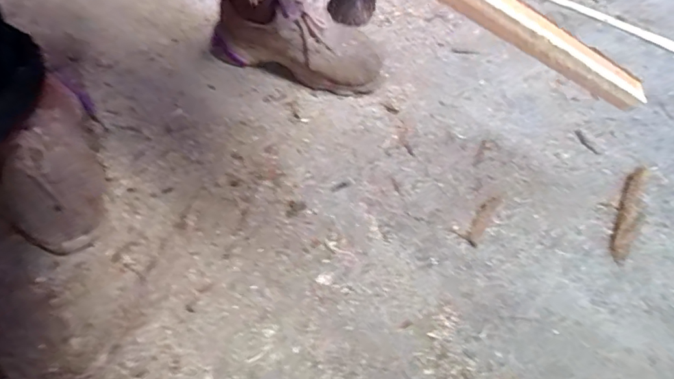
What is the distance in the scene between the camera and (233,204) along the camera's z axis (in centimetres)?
48.9

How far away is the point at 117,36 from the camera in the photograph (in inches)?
25.02

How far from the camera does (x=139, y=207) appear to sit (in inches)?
19.37

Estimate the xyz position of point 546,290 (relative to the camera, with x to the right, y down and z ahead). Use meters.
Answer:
(0.190, 0.091, 0.426)

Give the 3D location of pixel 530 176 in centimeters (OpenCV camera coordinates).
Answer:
(20.2, -1.4, 49.2)

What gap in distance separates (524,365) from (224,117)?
0.40m

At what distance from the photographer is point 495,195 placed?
0.48 metres

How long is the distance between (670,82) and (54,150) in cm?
67.1

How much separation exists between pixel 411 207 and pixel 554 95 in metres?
0.23

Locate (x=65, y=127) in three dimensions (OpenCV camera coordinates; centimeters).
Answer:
(-27.5, -6.3, 47.7)

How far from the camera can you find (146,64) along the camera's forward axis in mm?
608

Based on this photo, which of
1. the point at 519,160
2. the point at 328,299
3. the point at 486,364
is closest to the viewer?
the point at 486,364

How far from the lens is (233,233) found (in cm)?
47.2

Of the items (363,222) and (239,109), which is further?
(239,109)

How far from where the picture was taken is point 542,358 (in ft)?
1.29

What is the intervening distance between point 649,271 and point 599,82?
0.611ft

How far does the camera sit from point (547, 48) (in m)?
0.33

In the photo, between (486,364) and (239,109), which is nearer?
(486,364)

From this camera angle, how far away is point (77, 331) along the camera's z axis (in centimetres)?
42.5

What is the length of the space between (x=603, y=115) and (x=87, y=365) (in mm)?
575

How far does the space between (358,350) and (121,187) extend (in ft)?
0.99

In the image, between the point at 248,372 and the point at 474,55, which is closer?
the point at 248,372

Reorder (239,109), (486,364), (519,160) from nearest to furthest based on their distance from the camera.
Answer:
(486,364), (519,160), (239,109)
